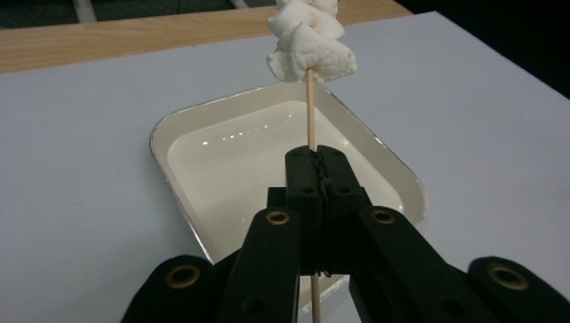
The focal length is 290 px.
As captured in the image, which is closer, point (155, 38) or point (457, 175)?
point (457, 175)

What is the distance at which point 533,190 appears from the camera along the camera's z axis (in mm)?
249

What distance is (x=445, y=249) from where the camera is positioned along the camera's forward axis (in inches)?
7.77

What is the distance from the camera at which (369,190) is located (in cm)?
21.4

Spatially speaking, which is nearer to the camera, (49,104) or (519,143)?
(49,104)

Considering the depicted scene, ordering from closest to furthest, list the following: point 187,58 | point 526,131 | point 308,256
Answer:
point 308,256 → point 187,58 → point 526,131

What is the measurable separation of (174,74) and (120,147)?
0.088 m

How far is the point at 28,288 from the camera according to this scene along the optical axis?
140 mm

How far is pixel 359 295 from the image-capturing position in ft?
0.243

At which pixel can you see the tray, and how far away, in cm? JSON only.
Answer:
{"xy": [202, 135], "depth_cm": 21.6}

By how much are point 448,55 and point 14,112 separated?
1.463ft

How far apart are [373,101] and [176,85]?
18.2 cm

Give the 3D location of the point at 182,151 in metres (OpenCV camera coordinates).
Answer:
(-0.072, -0.007, 0.204)

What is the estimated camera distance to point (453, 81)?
33.7 centimetres

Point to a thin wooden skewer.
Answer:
(309,112)

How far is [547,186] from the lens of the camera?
256 mm

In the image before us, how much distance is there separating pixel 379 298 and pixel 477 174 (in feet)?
0.771

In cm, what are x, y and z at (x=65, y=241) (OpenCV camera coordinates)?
(-11.9, 4.3, 15.6)

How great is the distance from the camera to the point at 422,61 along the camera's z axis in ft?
1.155
